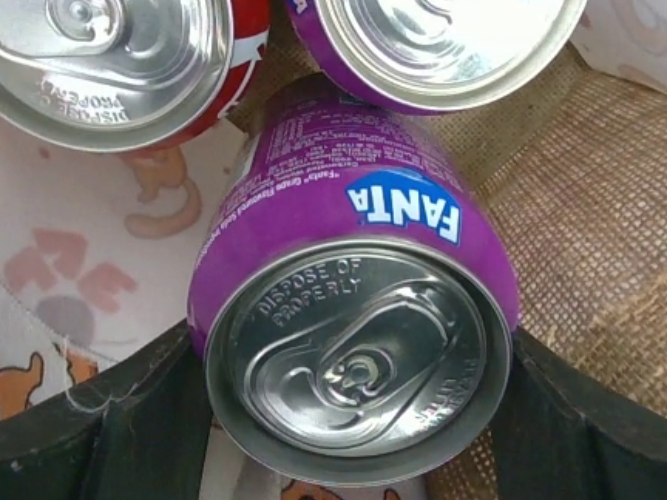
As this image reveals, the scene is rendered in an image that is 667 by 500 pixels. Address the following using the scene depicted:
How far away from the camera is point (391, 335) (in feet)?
0.36

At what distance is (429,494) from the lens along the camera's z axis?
148 mm

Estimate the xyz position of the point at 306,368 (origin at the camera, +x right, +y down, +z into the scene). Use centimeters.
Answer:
(-0.5, 2.2, 11.1)

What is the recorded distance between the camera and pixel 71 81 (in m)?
0.12

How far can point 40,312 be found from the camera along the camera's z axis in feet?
0.45

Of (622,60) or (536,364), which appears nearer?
(536,364)

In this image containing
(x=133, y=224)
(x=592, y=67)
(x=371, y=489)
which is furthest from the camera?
(x=592, y=67)

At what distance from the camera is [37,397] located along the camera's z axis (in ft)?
0.42

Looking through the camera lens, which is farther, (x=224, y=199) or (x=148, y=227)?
(x=148, y=227)

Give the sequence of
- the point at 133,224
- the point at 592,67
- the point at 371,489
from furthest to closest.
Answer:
1. the point at 592,67
2. the point at 133,224
3. the point at 371,489

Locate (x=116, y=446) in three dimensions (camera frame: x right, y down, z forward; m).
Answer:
(-0.030, 0.027, 0.084)

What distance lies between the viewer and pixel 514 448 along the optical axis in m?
0.11

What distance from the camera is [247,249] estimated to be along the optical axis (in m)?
0.11

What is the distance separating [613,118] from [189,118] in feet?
0.43

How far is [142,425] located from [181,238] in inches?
3.62

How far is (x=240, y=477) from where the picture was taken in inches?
5.12

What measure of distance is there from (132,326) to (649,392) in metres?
0.12

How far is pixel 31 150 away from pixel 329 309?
9.1 centimetres

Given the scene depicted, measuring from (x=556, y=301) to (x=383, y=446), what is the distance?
58 millimetres

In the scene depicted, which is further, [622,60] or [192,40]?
[622,60]

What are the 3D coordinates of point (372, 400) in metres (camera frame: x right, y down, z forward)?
(0.008, 0.029, 0.115)

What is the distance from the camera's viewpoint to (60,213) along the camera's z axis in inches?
5.97

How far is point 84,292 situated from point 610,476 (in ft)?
0.41
